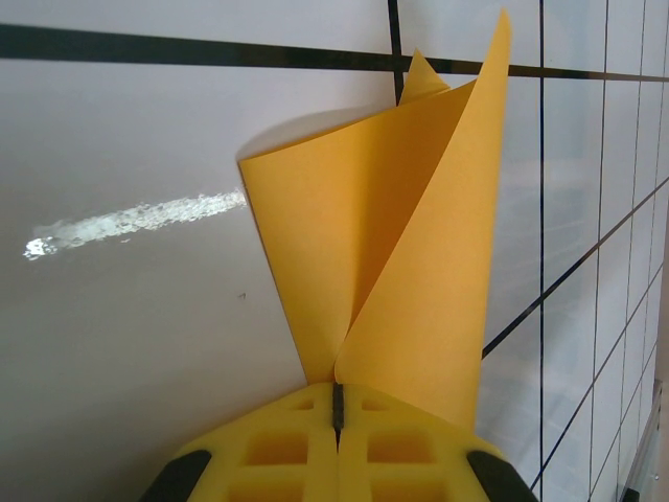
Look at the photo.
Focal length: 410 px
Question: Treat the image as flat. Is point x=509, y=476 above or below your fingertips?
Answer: below

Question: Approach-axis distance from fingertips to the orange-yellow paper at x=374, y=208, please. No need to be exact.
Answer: 1 inch

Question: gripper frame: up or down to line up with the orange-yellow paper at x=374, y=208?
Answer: up

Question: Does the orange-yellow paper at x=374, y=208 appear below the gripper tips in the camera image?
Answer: no

